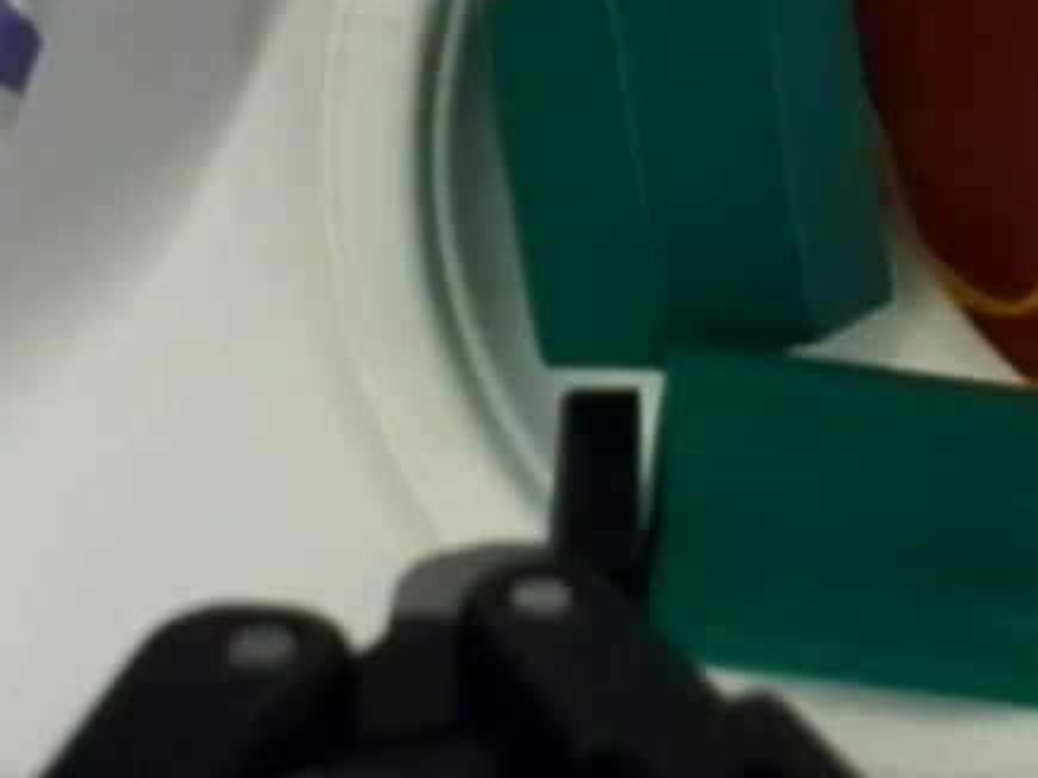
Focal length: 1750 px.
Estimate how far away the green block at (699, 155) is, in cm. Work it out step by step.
Real span ≈ 3.7 cm
Edges: (506, 184), (867, 131)
Apparent span = √((867 − 506)² + (184 − 131)²) = 365 px
Depth = focal length × real span ÷ apparent span = 1750 × 3.7 ÷ 365 = 17.7 cm
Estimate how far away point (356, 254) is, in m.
0.19
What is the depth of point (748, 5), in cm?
16.5
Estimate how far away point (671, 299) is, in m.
0.17
